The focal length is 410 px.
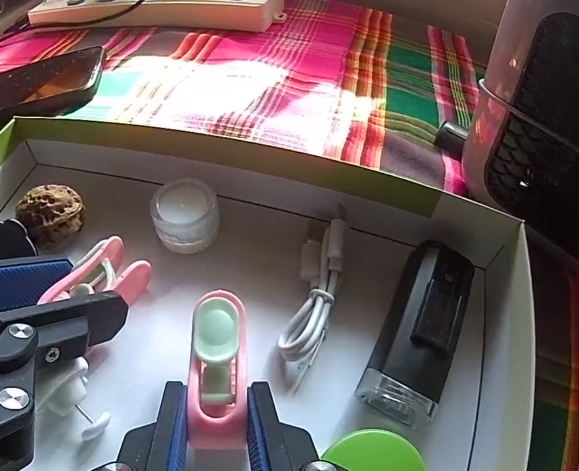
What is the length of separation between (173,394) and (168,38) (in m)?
0.286

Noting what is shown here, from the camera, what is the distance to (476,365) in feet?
0.461

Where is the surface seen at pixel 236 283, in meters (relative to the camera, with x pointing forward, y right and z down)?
(0.154, -0.020, 0.018)

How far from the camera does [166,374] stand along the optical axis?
5.10 inches

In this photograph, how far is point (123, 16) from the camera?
30.8 cm

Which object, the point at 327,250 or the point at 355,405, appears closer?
the point at 355,405

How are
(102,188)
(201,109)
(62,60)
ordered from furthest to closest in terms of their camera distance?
1. (62,60)
2. (201,109)
3. (102,188)

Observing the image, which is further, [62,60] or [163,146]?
[62,60]

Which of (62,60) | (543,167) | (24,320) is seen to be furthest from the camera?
(62,60)

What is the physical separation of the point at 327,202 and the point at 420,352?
0.233 feet

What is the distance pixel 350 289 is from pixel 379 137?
0.337ft

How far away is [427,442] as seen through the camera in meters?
0.122

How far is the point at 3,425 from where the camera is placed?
5.7 cm

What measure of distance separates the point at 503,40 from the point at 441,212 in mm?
83

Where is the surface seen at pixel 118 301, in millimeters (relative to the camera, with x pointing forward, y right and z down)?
(126, -57, 21)

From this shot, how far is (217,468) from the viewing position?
0.112 m

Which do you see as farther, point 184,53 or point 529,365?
point 184,53

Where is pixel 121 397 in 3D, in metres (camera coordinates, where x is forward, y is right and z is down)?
(0.123, -0.057, 0.055)

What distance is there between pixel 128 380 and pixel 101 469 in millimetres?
63

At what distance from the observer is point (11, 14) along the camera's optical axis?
39.0cm

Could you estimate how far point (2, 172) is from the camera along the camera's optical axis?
0.538 ft

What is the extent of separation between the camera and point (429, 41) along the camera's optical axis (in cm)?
32.7

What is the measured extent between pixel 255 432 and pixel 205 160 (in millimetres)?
111
